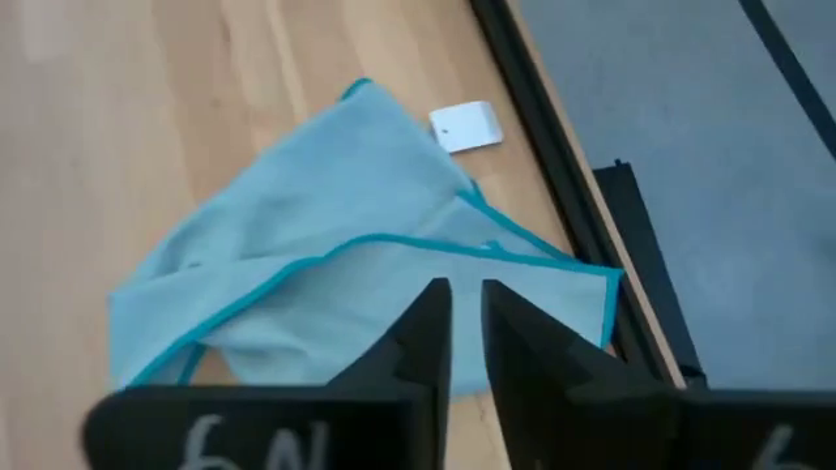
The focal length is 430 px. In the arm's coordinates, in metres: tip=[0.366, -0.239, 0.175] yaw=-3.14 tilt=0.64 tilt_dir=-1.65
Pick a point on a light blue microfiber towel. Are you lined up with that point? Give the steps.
Light blue microfiber towel: pixel (327, 248)
Spot straight below the gripper: (417, 339)
Gap right in the picture ≈ -0.063 m
Gap up in the picture ≈ 0.061 m
Picture right, in the arm's axes = (cos(yaw), sin(yaw)) = (cos(-3.14), sin(-3.14)) = (-1.000, -0.002)
Picture up, in the arm's axes = (-sin(yaw), cos(yaw)) = (0.002, -1.000)
Move = gap right · picture right + gap up · picture up = -0.063 · (-1.000, -0.002) + 0.061 · (0.002, -1.000) = (0.063, -0.061) m
New position = tip + move = (0.366, -0.239) + (0.063, -0.061) = (0.429, -0.300) m
Distance to move = √(0.063² + (-0.061)²) = 0.088 m
Lined up (within 0.02 m)? 0.088 ≥ 0.02, so no
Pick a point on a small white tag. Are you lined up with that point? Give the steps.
Small white tag: pixel (466, 127)
Spot straight below the gripper: (417, 339)
Gap right in the picture ≈ 0.036 m
Gap up in the picture ≈ 0.156 m
Picture right, in the arm's axes = (cos(yaw), sin(yaw)) = (cos(-3.14), sin(-3.14)) = (-1.000, -0.002)
Picture up, in the arm's axes = (-sin(yaw), cos(yaw)) = (0.002, -1.000)
Move = gap right · picture right + gap up · picture up = 0.036 · (-1.000, -0.002) + 0.156 · (0.002, -1.000) = (-0.036, -0.156) m
New position = tip + move = (0.366, -0.239) + (-0.036, -0.156) = (0.330, -0.395) m
Distance to move = √((-0.036)² + (-0.156)²) = 0.160 m
Lined up (within 0.02 m)? 0.160 ≥ 0.02, so no
